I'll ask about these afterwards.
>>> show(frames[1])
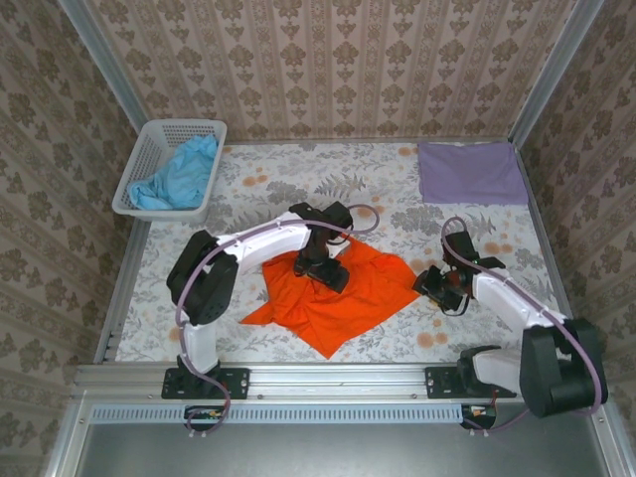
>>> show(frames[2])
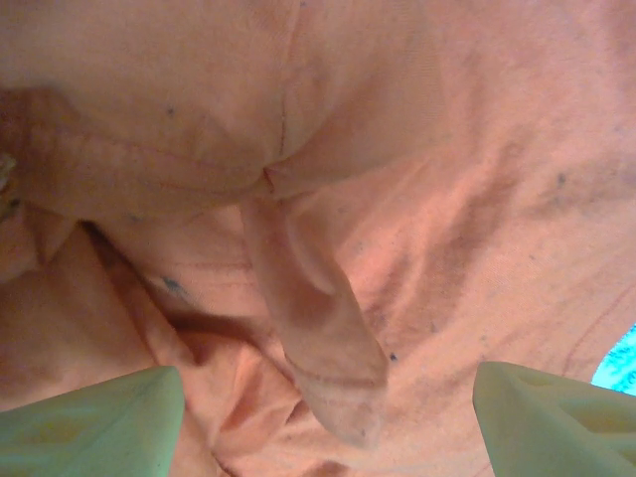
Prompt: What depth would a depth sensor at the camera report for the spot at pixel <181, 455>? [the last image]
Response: 4.7 inches.

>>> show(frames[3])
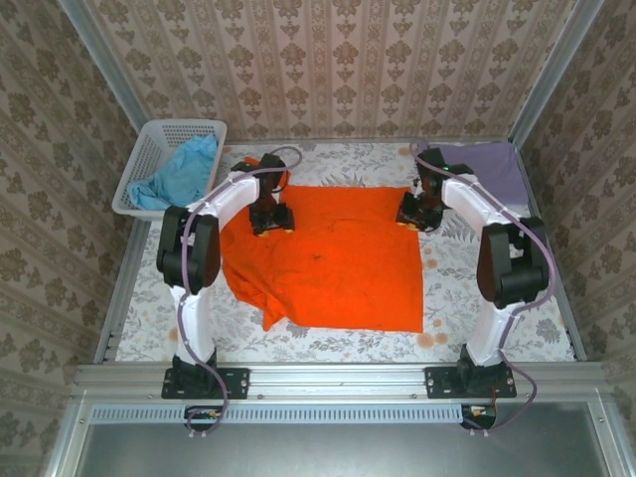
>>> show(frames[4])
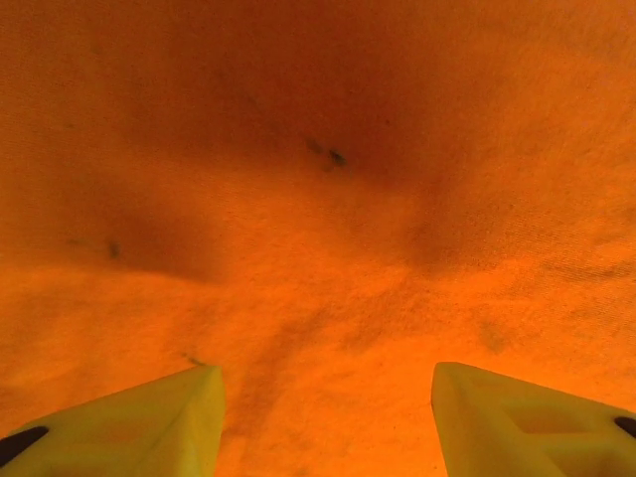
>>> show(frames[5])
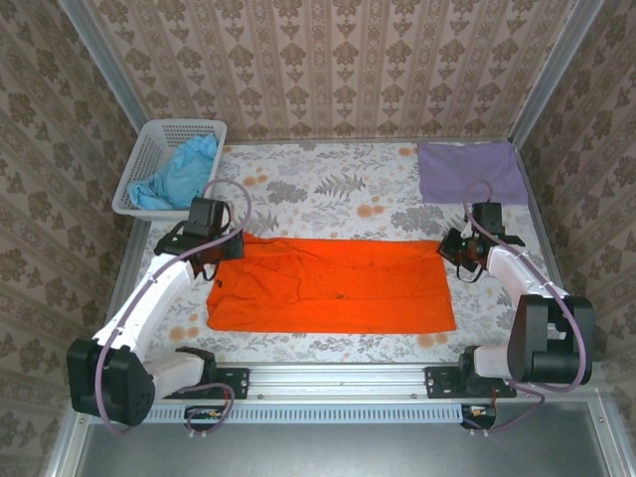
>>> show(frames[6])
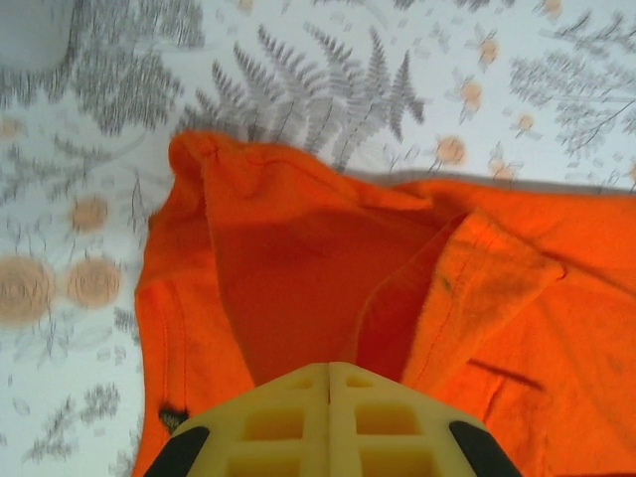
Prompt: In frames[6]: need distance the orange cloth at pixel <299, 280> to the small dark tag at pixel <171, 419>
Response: 4.0 inches.

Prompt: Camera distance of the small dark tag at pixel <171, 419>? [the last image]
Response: 8.2 inches.

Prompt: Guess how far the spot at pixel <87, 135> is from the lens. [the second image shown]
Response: 3.9 inches.

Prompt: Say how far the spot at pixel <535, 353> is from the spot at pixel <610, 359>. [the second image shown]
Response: 2.0 inches.

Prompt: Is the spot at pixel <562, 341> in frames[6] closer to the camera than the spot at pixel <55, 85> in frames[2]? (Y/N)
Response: N.

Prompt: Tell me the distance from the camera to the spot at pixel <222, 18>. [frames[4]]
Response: 3.5 inches.

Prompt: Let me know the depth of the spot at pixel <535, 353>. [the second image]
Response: 6.6 inches.

